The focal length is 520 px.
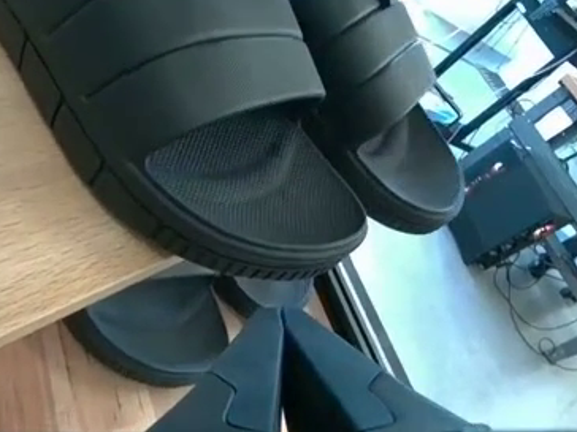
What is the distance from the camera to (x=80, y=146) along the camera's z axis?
0.15 metres

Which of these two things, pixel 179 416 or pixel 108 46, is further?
pixel 108 46

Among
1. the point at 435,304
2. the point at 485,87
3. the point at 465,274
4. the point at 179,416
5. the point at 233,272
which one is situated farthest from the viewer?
the point at 485,87

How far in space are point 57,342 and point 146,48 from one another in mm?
200

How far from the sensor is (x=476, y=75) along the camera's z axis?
471.8 cm

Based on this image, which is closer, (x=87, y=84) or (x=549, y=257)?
(x=87, y=84)

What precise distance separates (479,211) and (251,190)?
3299 mm

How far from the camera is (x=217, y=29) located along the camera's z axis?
6.20 inches

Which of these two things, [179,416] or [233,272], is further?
[233,272]

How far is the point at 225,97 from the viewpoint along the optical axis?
154mm

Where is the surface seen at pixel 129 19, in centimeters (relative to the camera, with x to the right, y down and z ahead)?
(-4.5, -5.6, 14.5)

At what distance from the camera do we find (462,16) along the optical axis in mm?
4753

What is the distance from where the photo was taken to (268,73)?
17.2 cm

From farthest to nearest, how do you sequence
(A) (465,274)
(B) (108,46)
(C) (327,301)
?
(A) (465,274) → (C) (327,301) → (B) (108,46)

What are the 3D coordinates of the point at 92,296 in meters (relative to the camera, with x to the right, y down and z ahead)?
(-0.059, 0.024, 0.148)

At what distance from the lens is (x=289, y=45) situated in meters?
0.19

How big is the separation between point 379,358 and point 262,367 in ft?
1.24

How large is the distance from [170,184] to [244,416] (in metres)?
0.11

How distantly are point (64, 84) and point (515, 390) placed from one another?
2783 millimetres

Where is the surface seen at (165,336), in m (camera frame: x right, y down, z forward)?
(-0.078, 0.077, 0.317)

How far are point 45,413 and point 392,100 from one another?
0.23m

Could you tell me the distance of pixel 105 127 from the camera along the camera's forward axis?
0.14m

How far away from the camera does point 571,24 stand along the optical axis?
343.0 cm
